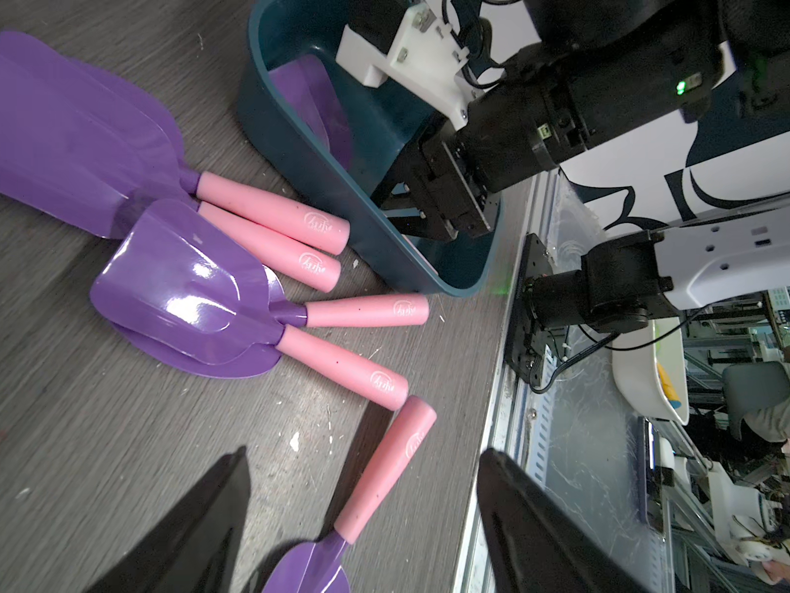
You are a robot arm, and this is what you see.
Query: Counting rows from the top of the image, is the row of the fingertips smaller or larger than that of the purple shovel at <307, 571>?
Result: The row number is smaller for the fingertips.
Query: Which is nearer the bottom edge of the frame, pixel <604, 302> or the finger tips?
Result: The finger tips are closer to the bottom edge than pixel <604, 302>.
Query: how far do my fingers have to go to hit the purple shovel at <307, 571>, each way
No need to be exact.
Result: Left 1 inch, down 6 inches, forward 2 inches.
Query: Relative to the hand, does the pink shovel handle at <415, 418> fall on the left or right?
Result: Right.
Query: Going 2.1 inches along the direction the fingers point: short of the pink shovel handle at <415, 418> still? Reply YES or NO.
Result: YES.
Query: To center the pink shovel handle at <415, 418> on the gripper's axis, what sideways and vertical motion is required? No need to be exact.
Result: It's 2 inches to the right and 4 inches down in the gripper's frame.
